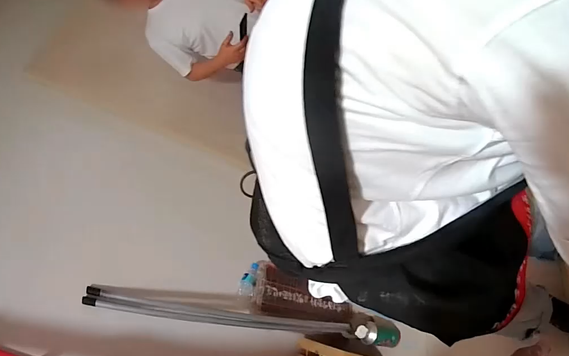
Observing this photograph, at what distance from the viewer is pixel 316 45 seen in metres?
0.219

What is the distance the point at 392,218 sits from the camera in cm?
33.9

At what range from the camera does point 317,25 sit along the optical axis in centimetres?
21.4

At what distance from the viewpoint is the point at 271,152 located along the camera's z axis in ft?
1.052

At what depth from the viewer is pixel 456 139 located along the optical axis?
22.7cm

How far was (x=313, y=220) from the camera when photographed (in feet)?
1.137

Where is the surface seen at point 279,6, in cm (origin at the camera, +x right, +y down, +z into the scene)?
(-1.1, -13.8, 25.3)

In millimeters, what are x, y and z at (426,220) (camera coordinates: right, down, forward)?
(151, 44, 344)

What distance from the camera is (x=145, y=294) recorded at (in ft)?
4.580

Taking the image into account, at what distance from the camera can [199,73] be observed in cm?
150.8

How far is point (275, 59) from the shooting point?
259 mm

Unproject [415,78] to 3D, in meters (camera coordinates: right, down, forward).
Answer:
(0.074, -0.062, 0.191)
